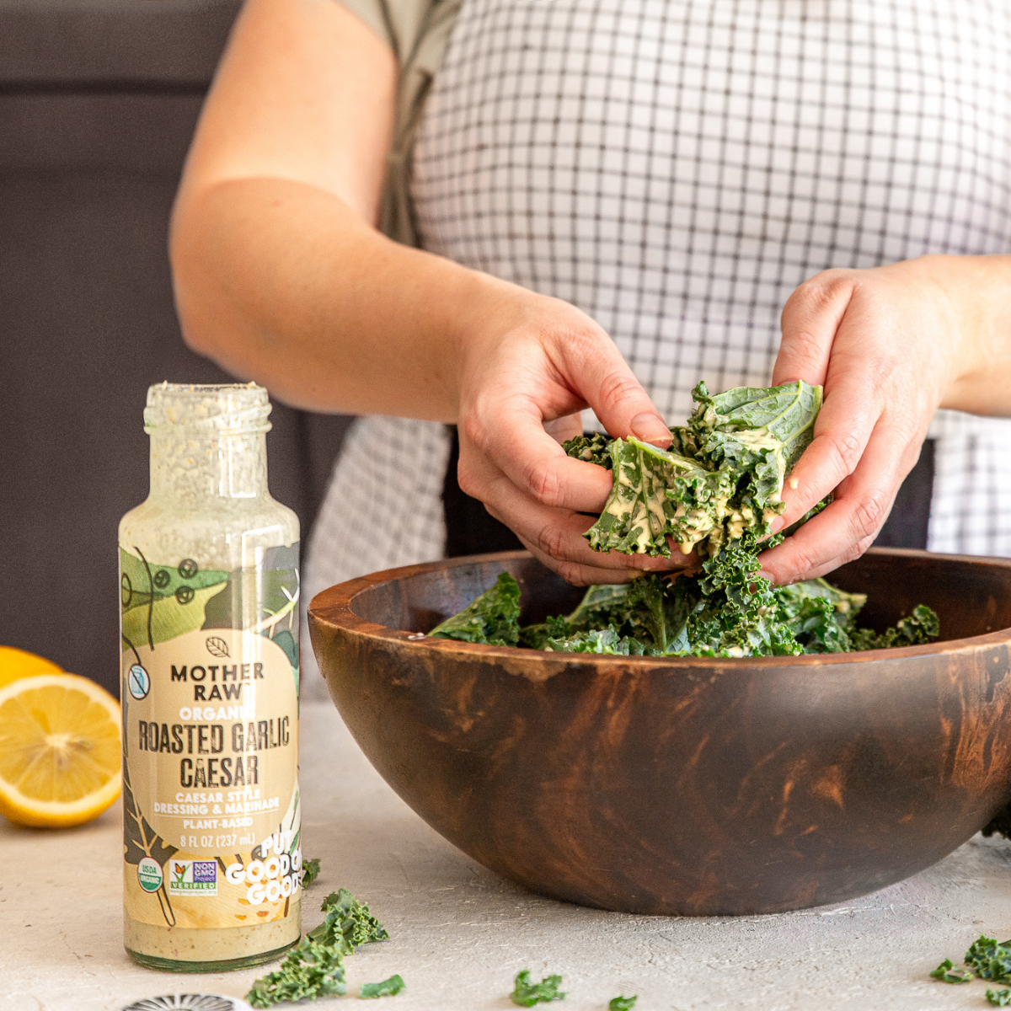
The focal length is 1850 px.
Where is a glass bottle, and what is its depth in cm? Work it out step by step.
Position in the image: (208, 689)
Edge pixels: (208, 386), (212, 969)
Apparent size = √((212 - 208)² + (969 - 386)²) = 583 px
Physical size ≈ 17.3 cm
Depth = focal length × physical size / apparent size = 1850 × 17.3 / 583 = 54.9 cm
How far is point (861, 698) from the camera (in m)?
0.554
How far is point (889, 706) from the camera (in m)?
0.557
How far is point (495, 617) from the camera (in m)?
0.678
